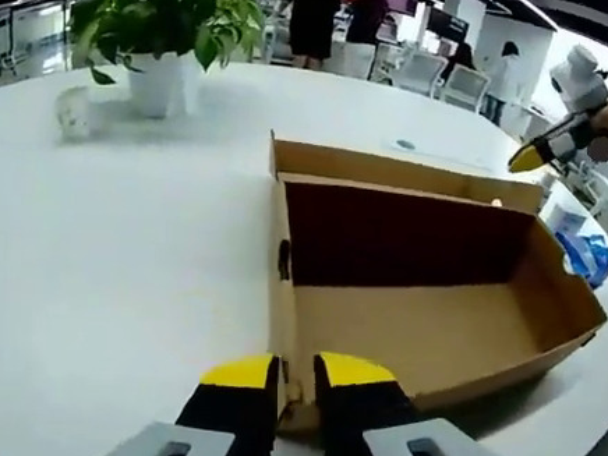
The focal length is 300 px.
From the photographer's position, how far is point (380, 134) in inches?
22.40

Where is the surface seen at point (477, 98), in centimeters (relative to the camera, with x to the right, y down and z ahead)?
(187.9, -139.0, 256.1)

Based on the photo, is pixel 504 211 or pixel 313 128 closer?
pixel 504 211

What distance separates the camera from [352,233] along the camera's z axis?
0.787 feet

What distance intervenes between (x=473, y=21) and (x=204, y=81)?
7061mm

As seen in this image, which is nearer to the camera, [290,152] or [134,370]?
[134,370]

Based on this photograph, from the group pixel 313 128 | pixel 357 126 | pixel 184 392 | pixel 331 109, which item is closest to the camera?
pixel 184 392

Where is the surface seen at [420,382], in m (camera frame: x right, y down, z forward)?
(0.091, 0.121, 0.195)

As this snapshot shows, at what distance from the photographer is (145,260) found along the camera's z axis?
242mm

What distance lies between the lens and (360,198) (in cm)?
22.3

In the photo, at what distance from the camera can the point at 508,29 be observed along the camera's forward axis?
4066 millimetres

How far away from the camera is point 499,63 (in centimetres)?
257.9

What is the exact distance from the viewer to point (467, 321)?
0.246m

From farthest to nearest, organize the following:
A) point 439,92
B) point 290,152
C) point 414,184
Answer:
point 439,92
point 414,184
point 290,152

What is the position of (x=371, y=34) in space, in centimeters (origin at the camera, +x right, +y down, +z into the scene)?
(64.9, -183.2, 231.0)

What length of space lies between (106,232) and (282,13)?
2.930m

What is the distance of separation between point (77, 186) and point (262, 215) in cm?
25.3

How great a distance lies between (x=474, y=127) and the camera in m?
0.857

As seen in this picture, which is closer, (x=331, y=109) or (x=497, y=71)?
(x=331, y=109)

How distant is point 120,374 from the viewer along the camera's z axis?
0.161 m

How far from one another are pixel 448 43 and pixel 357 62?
69.57 inches

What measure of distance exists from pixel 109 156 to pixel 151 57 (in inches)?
6.91

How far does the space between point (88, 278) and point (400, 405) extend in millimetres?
262
